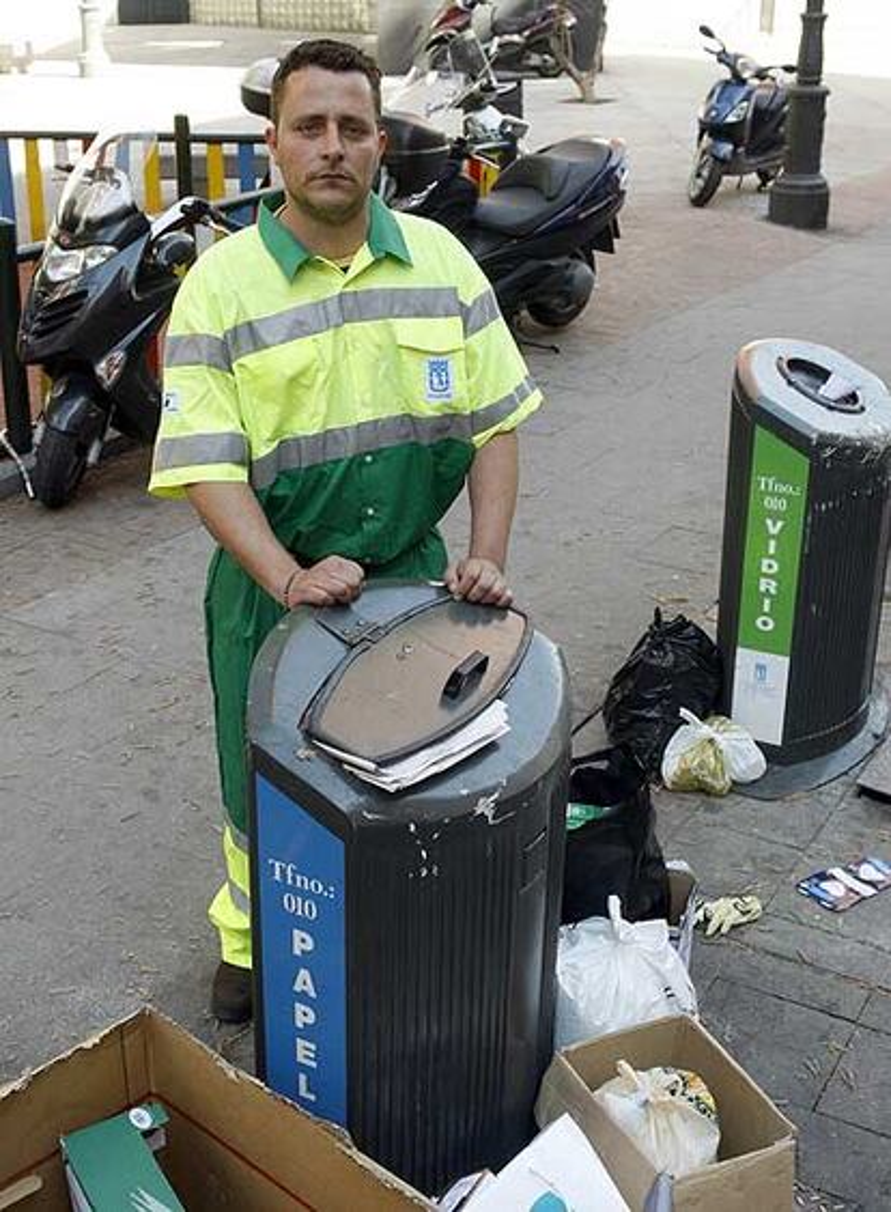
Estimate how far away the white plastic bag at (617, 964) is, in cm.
300.2
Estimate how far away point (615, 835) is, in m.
3.33
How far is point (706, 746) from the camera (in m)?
4.29
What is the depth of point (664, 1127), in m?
2.68
